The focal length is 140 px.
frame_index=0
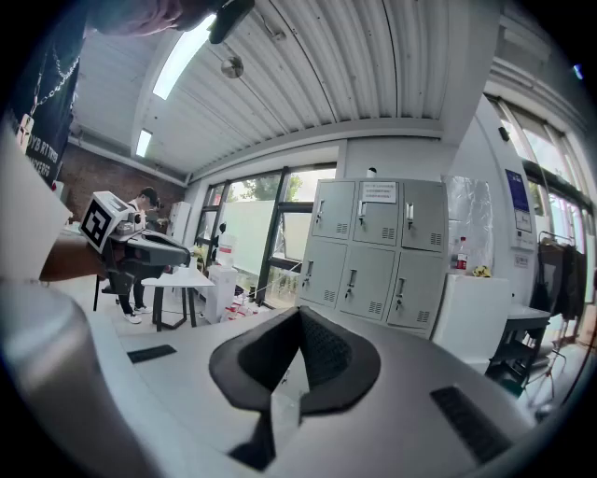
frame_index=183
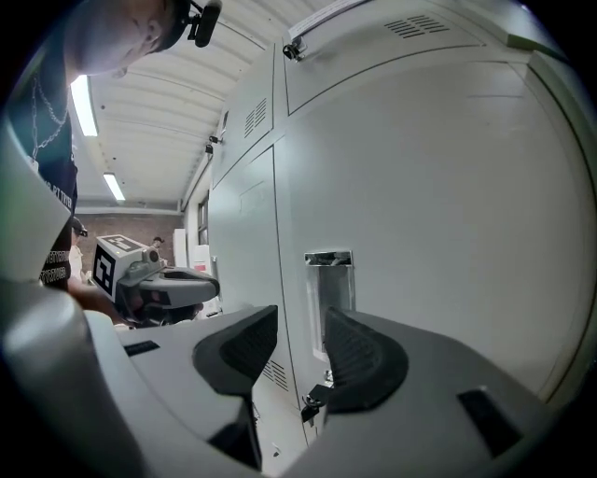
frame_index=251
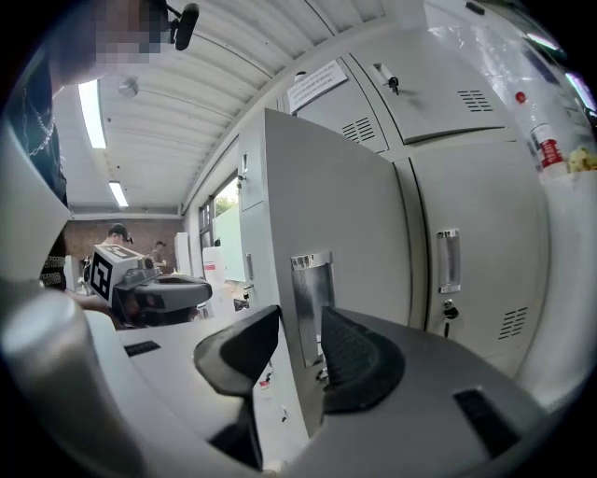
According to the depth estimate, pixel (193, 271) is 317.9 centimetres from the camera.
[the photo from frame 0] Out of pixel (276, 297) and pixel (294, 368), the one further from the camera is pixel (276, 297).
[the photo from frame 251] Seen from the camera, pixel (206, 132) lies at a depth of 149.9 centimetres.
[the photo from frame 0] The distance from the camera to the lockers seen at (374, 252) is 79.3 centimetres.
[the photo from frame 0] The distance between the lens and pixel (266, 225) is 228.6 centimetres.
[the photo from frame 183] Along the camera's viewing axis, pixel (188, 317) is 17.0 centimetres out.
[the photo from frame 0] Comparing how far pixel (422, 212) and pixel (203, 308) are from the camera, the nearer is pixel (422, 212).
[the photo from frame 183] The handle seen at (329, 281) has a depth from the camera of 11.7 centimetres.
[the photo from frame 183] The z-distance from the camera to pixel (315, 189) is 12.7 centimetres.
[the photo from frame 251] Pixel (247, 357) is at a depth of 6.4 centimetres.
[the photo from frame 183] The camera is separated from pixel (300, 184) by 13.9 centimetres.
